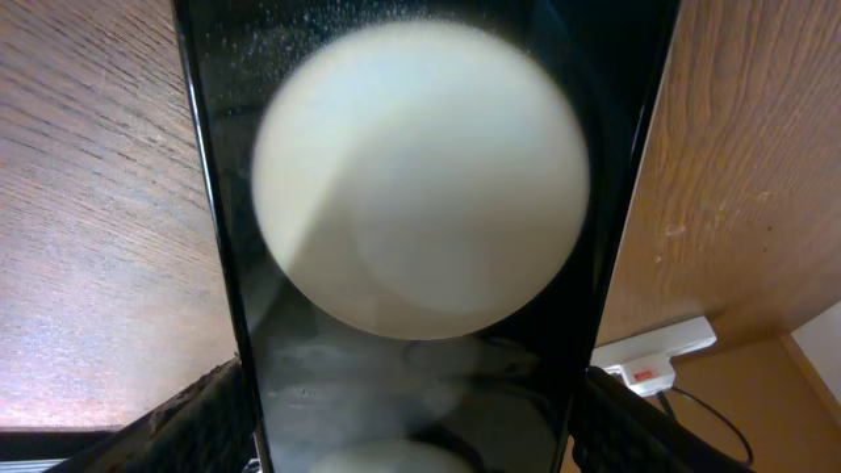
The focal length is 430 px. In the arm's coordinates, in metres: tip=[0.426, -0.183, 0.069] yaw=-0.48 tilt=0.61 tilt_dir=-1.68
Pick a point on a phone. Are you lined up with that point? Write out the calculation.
Phone: at (448, 402)
Where the gripper would land if it went straight down: (416, 388)
Gap right in the picture: about 0.005 m
Gap up in the picture: about 0.001 m
Picture right, in the arm's axes = (cos(yaw), sin(yaw)) = (cos(-0.48), sin(-0.48)) = (0.887, -0.462)
Picture up, in the arm's axes = (-sin(yaw), cos(yaw)) = (0.462, 0.887)
Move = gap right * picture right + gap up * picture up = 0.005 * (0.887, -0.462) + 0.001 * (0.462, 0.887) = (0.005, -0.001) m
Target = tip + move = (0.426, -0.183) + (0.005, -0.001) = (0.431, -0.184) m
Length of the move = sqrt(0.005^2 + (-0.001)^2) = 0.005 m
Lined up (within 0.02 m)? 0.005 < 0.02, so yes
